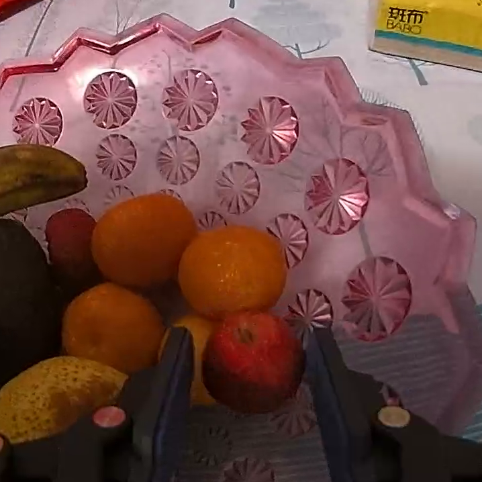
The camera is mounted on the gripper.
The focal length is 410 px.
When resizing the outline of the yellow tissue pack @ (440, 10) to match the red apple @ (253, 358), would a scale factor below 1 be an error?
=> No.
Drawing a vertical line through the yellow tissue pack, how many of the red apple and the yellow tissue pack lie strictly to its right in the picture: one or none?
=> None.
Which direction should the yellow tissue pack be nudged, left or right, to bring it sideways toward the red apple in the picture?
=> Left.
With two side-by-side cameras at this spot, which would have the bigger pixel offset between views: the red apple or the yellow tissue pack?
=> The red apple.
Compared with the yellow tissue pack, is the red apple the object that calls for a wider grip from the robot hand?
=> No.
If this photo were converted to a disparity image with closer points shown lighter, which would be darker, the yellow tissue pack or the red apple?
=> The yellow tissue pack.
